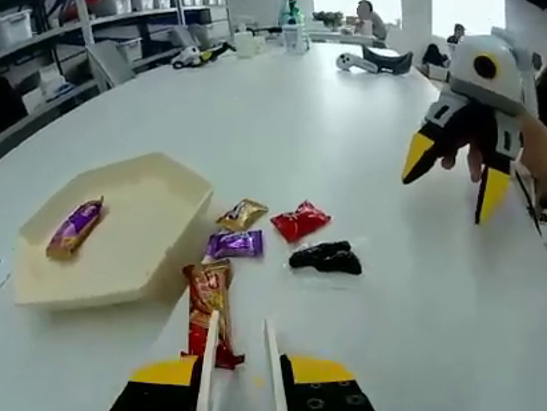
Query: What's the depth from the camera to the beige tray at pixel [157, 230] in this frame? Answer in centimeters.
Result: The image puts the beige tray at pixel [157, 230] at a depth of 23 centimetres.
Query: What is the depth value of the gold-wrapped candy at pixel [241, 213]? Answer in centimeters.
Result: Measured from the camera, the gold-wrapped candy at pixel [241, 213] is 25 centimetres away.
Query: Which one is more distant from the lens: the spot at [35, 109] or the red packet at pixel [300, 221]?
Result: Comparing the red packet at pixel [300, 221] and the spot at [35, 109], the more distant object is the spot at [35, 109].
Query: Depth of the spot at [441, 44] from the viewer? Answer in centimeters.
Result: The depth at the spot at [441, 44] is 404 centimetres.
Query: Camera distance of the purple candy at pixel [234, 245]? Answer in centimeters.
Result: Measured from the camera, the purple candy at pixel [234, 245] is 21 centimetres away.
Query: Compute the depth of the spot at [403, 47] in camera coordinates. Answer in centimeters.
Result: The distance between the lens and the spot at [403, 47] is 430 centimetres.
